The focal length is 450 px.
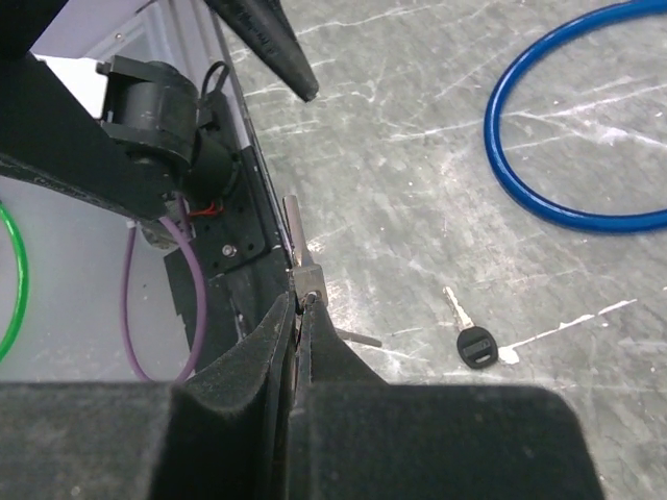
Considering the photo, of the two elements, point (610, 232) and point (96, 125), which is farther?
point (610, 232)

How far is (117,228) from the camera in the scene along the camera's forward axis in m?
0.493

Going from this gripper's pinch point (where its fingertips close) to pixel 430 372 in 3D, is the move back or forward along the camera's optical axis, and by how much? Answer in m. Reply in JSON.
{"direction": "forward", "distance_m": 0.191}

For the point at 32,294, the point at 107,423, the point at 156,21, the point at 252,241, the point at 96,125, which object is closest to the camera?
the point at 107,423

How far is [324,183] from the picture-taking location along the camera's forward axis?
0.414 metres

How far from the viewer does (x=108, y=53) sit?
57.9 centimetres

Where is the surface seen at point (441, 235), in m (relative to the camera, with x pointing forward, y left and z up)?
(0.362, -0.085, 0.011)

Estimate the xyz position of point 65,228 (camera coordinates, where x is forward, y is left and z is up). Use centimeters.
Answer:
(52.7, 32.1, 2.6)

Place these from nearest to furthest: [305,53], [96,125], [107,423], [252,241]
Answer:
[107,423] < [96,125] < [252,241] < [305,53]

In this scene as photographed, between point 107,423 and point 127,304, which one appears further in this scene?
point 127,304

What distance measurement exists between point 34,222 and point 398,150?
1.516ft

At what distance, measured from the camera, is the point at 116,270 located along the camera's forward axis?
480 millimetres

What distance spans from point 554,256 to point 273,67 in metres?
0.270

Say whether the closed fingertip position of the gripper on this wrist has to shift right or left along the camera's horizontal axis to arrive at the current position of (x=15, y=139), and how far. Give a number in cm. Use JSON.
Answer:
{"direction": "left", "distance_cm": 8.9}

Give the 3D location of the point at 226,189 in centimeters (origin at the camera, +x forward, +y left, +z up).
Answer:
(43.0, 10.3, 5.8)

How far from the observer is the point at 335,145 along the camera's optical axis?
1.375ft

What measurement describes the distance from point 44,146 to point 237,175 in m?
0.294

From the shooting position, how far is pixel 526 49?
1.191 ft

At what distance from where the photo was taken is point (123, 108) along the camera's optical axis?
12.73 inches

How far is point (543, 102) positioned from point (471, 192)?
8.9 centimetres

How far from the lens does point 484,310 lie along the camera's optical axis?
0.336 meters

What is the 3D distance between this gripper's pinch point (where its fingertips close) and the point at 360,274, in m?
0.233

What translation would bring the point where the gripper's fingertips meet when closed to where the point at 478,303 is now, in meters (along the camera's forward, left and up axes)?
(0.190, -0.118, -0.022)

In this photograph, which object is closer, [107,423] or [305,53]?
[107,423]

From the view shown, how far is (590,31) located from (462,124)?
0.118 meters

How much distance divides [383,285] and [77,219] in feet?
1.249

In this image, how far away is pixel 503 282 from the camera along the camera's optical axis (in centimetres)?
33.6
